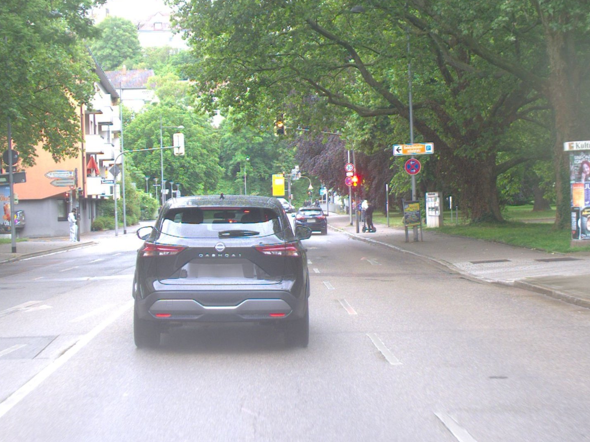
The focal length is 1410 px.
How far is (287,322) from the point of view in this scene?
13.7 meters

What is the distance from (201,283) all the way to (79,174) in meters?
61.8

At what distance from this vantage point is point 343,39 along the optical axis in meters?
59.5

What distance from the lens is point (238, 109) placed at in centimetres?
6428

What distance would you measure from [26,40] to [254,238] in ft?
103

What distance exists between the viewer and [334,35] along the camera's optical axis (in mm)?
62749

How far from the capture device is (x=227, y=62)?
6297 centimetres

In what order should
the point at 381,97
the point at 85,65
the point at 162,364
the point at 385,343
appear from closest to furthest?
the point at 162,364 < the point at 385,343 < the point at 85,65 < the point at 381,97

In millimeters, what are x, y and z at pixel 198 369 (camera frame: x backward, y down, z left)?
(-13379, 1401, 914)

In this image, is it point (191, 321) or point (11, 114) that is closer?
point (191, 321)

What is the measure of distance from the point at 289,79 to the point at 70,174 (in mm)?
15717

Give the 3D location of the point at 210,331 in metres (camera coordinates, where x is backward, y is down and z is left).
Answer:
(-13.73, 1.07, 0.83)

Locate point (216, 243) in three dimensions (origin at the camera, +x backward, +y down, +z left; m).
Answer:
(-13.67, 0.21, 0.76)

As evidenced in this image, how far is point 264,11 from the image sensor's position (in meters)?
49.4

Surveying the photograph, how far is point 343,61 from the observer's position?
60.7m

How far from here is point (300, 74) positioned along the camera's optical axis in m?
64.8

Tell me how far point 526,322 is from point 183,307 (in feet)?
18.7

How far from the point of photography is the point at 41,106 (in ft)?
200

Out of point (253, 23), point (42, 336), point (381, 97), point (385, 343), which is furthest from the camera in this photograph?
point (381, 97)

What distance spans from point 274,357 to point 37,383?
2873 millimetres

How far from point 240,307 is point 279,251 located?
0.66 metres

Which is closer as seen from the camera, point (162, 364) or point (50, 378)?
point (50, 378)

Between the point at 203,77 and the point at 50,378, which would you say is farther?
the point at 203,77
